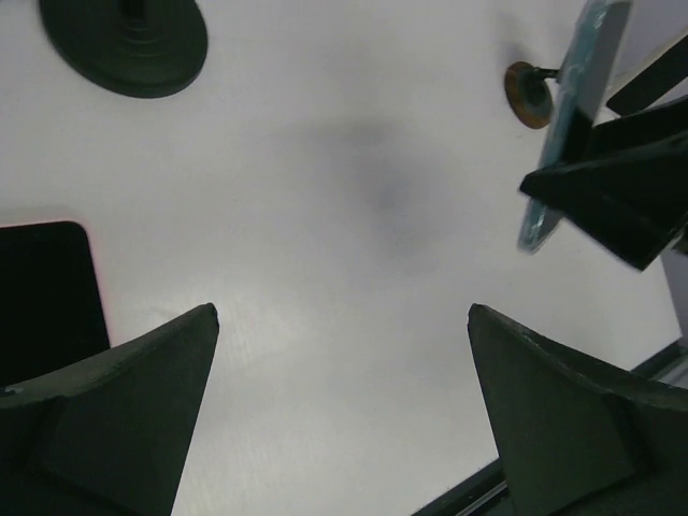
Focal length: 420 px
Swinging the camera to the left, is the black round-base clamp stand located at 142,48 lost from view earlier or later than the middle of the current shot?
=> later
If this image were rotated 180 degrees, which side of the gripper would the phone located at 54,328 be on, left or right?
=> right
